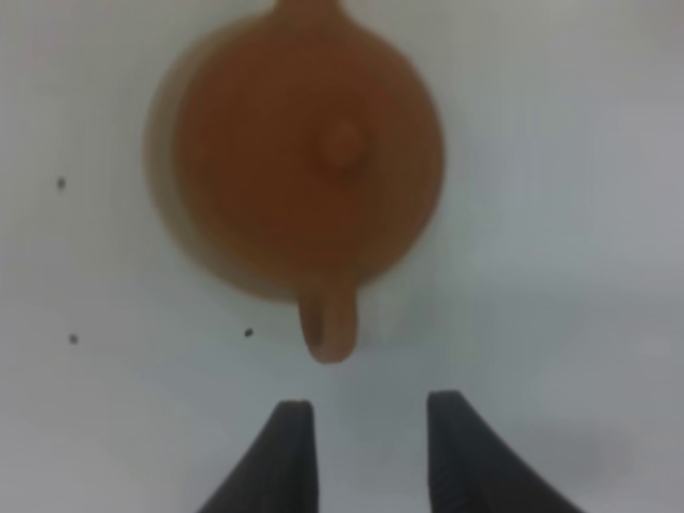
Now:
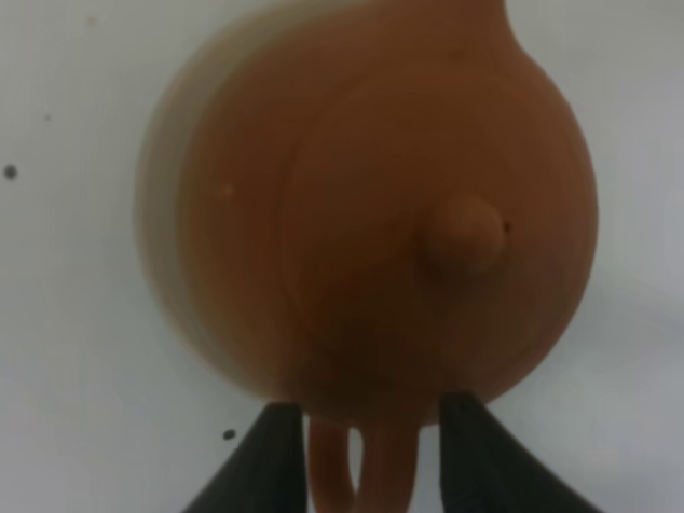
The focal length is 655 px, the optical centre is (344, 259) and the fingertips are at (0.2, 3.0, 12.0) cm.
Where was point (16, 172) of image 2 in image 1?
[64, 183]
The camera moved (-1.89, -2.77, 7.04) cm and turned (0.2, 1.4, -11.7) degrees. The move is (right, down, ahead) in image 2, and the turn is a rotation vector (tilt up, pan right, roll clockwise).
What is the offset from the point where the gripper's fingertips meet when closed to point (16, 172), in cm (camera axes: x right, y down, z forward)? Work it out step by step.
Match in image 1: (64, 183)
Lens distortion: small
With the camera's turn undone = (64, 183) rotated by (-0.2, -1.4, 11.7) degrees = (66, 127)
Shift in x = 66 − 16 = 50 px
Pixels from centre = 66 − 344 = -278 px
Depth = (focal length × move right − pixels from centre × move ahead) / shift = (655 × (-1.89) − (-278) × 7.04) / 50 = (-1237.95 − (-1957.12)) / 50 = 719.17 / 50 = 14.4 cm
Right of the camera = (x − centre x) × depth / focal length = (16 − 344) × 14.4 / 655 = -7.2 cm
Down from the camera = (y − centre y) × depth / focal length = (172 − 259) × 14.4 / 655 = -1.9 cm
Offset = (right, down, depth) − fingertips = (-7.2, -1.9, 14.4) − (0.2, 3.0, 12.0) = (-7.4, -4.9, 2.4) cm
Would the fingertips close on that exact spot? no
